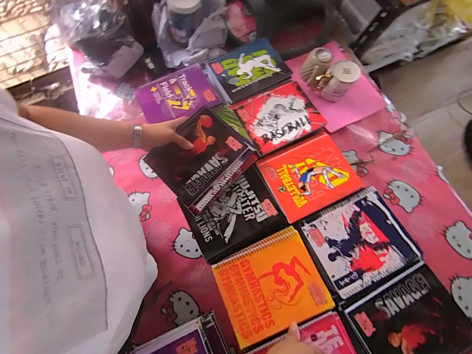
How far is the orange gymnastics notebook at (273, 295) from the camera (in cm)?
46.8
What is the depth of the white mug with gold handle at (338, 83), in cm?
67.7
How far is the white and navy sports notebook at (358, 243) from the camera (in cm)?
49.5
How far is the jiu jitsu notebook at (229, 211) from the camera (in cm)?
51.9
